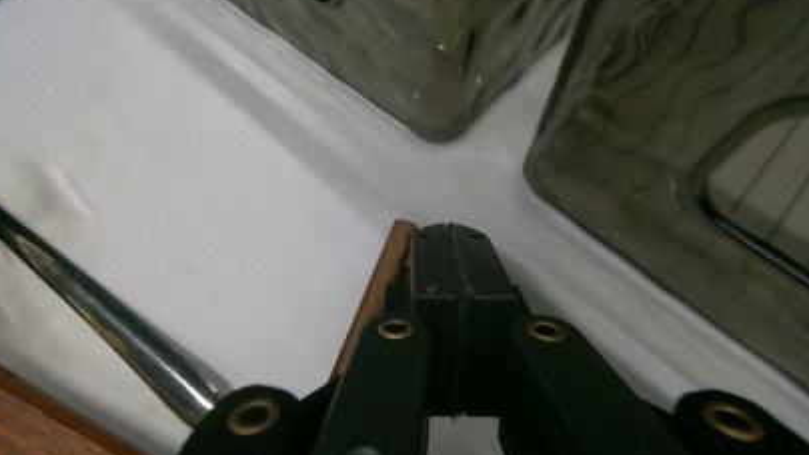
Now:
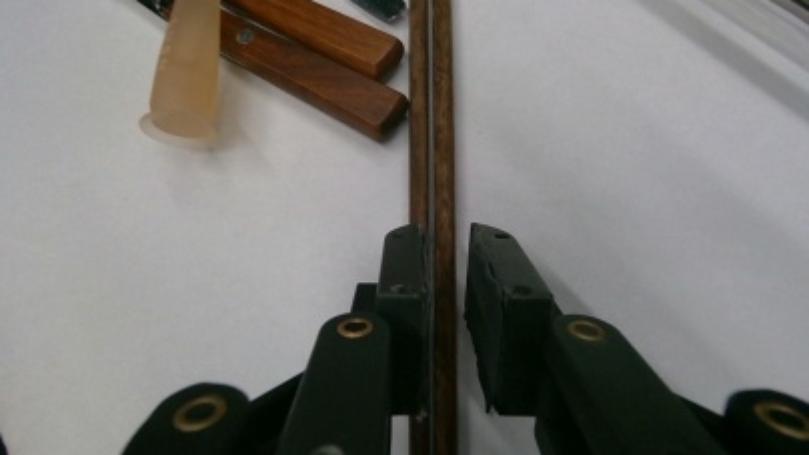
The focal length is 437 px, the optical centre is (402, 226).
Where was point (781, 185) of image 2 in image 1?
out of view
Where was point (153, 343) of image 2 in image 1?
out of view
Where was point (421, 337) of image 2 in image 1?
on the gripper
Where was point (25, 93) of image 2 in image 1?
out of view
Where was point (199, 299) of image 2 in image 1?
out of view
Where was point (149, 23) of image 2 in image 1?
out of view
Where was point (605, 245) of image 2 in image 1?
out of view
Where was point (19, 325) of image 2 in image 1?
out of view
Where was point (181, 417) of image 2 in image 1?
on the gripper
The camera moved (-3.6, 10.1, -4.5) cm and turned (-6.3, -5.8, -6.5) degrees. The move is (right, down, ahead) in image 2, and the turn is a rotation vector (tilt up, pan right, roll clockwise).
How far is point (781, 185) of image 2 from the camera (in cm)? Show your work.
In image 1: out of view, so can't triangulate
Depth by eye ≈ 12.2 cm
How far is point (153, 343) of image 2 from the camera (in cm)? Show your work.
In image 1: out of view, so can't triangulate
Depth by eye ≈ 12.2 cm
